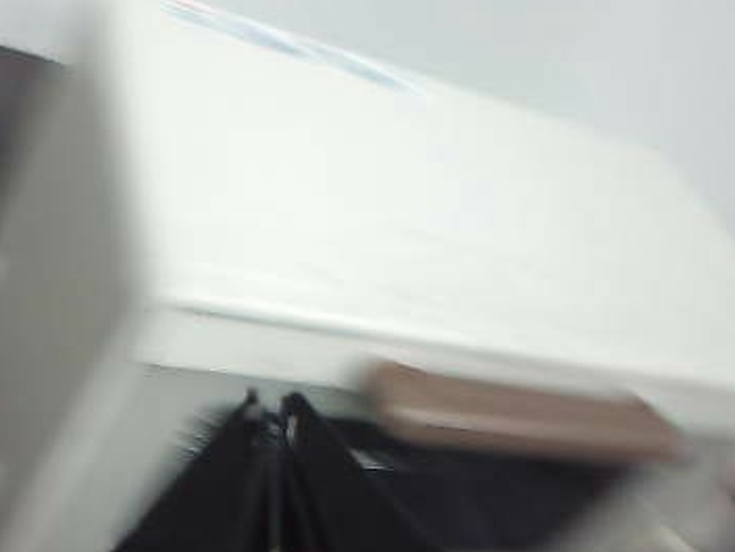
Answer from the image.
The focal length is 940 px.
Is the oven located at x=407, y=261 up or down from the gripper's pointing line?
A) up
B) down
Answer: B
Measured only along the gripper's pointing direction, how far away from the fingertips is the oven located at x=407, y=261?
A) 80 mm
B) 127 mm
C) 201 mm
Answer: C
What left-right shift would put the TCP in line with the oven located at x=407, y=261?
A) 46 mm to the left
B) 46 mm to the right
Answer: B
